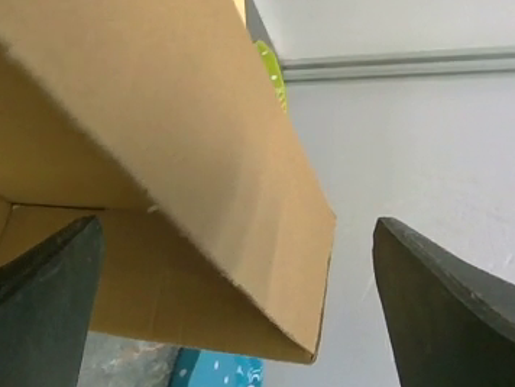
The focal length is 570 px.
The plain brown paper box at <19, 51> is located 87 millimeters from the end effector's fingertips.
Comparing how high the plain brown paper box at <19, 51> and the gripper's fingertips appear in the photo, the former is higher.
